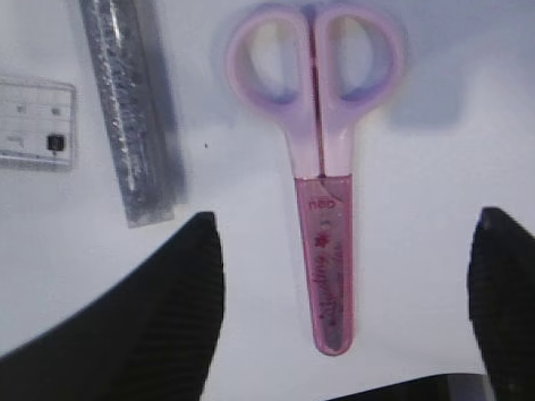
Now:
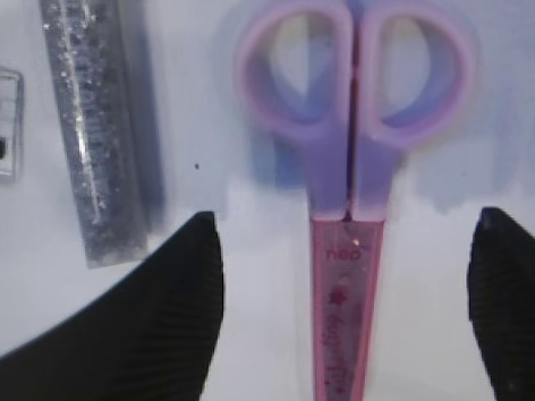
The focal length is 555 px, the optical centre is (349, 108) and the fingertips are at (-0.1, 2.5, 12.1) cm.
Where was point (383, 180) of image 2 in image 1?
[345, 143]
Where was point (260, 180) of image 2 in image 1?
[253, 152]
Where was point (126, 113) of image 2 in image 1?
[150, 105]
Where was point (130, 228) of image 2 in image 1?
[159, 194]
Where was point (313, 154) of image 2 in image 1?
[289, 127]
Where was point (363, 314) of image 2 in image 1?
[343, 252]
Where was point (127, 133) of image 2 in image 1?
[152, 119]
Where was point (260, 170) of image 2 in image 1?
[252, 144]
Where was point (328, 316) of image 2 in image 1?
[315, 258]
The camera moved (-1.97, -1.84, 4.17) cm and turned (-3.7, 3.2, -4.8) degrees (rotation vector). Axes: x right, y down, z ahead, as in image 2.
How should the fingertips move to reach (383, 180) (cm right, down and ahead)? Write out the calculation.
Match in image 1: (345, 143)
Lens distortion: small
Corrected for the turn = (345, 143) rotated by (3.7, -3.2, 4.8) degrees = (313, 105)
Disparity in y = 105 - 180 = -75 px
Pixels from centre = 105 - 108 = -3 px
Depth = (focal length * move down - pixels from centre * move ahead) / disparity = (555 * (-1.84) - (-3) * 4.17) / (-75) = (-1021.2 - (-12.51)) / (-75) = -1008.69 / (-75) = 13.4 cm
Right of the camera = (x - centre x) * depth / focal length = (383 - 349) * 13.4 / 555 = 0.8 cm
Down from the camera = (y - centre y) * depth / focal length = (180 - 108) * 13.4 / 555 = 1.7 cm
Offset = (right, down, depth) - fingertips = (0.8, 1.7, 13.4) - (-0.1, 2.5, 12.1) = (0.9, -0.8, 1.3) cm
Between the fingers? no
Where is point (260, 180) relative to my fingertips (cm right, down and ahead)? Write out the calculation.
Match in image 1: (253, 152)
Lens distortion: small
Corrected for the turn = (253, 152) rotated by (3.7, -3.2, 4.8) degrees = (219, 107)
Disparity in y = 107 - 180 = -73 px
Pixels from centre = 107 - 108 = -1 px
Depth = (focal length * move down - pixels from centre * move ahead) / disparity = (555 * (-1.84) - (-1) * 4.17) / (-73) = (-1021.2 - (-4.17)) / (-73) = -1017.03 / (-73) = 13.9 cm
Right of the camera = (x - centre x) * depth / focal length = (260 - 349) * 13.9 / 555 = -2.2 cm
Down from the camera = (y - centre y) * depth / focal length = (180 - 108) * 13.9 / 555 = 1.8 cm
Offset = (right, down, depth) - fingertips = (-2.2, 1.8, 13.9) - (-0.1, 2.5, 12.1) = (-2.1, -0.7, 1.8) cm
Between the fingers? no
